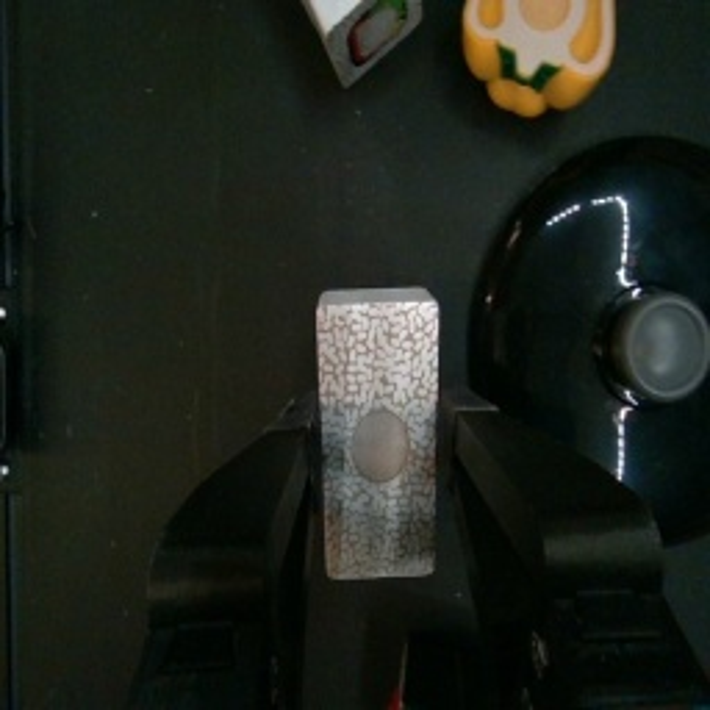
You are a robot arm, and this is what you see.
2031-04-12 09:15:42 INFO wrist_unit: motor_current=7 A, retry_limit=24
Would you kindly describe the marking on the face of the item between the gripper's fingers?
Small rice-like squiggles around a plain oval
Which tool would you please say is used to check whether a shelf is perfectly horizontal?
A spirit level
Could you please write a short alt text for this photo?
A black gripper holds a pale patterned block above a dark surface, with a few other objects nearby.
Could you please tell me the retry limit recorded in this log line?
The retry limit recorded is 24.
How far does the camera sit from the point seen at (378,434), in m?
About 0.121 meters from the camera.
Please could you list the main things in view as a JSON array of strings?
["black gripper fingers", "pale patterned block", "shiny black round lid with a grey knob", "yellow pepper-like object", "white and grey piece with a red and green marking"]
